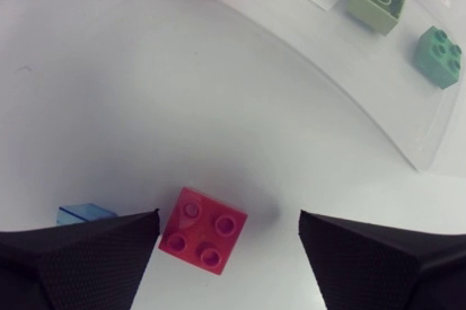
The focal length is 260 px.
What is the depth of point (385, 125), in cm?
13.6
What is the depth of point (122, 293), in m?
0.073
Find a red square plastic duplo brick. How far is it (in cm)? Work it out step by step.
Location: (203, 227)
Endpoints: (170, 217), (233, 245)
Size in the image = sqrt((233 - 170)**2 + (245 - 217)**2) = 69 px
Actual size ~ 3.0 cm
Depth = focal length * actual size / size in the image = 260 * 3.0 / 69 = 11.3 cm
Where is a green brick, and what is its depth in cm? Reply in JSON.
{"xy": [376, 2], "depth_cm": 12.5}
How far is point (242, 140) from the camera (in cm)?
13.3
